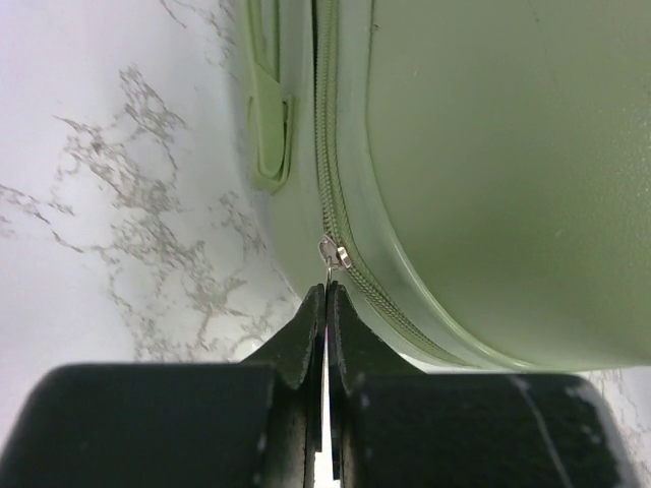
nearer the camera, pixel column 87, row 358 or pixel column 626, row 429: Pixel column 87, row 358
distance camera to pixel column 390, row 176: 115 mm
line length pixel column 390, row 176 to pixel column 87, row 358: 181 mm
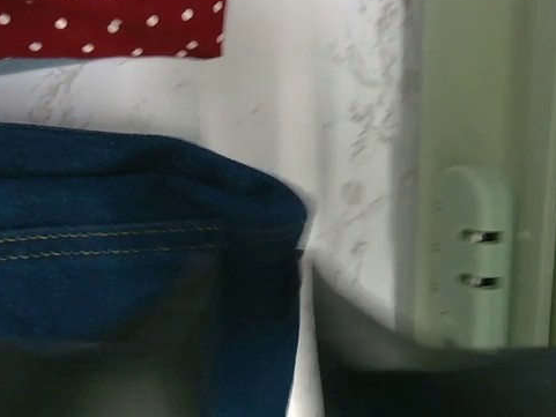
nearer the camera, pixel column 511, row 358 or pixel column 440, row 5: Pixel column 511, row 358
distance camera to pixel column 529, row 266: 146 mm
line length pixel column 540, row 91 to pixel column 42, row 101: 182 mm
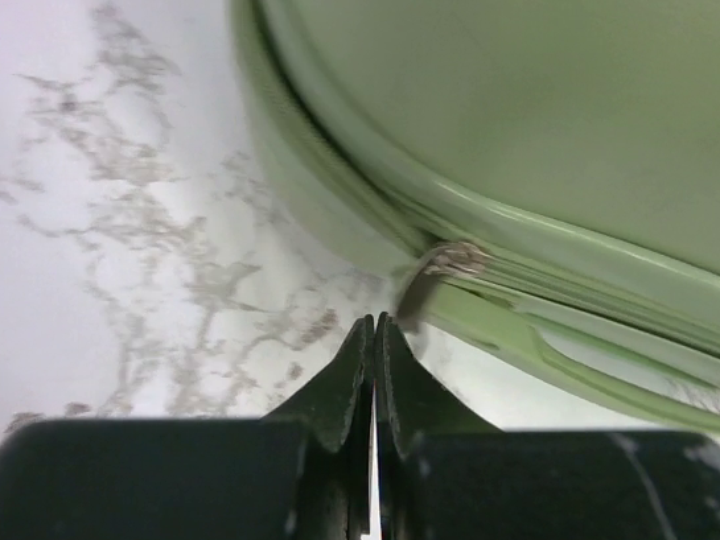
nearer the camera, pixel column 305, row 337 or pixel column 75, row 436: Pixel column 75, row 436
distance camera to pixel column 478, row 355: 266 mm
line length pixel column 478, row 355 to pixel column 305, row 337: 90 mm
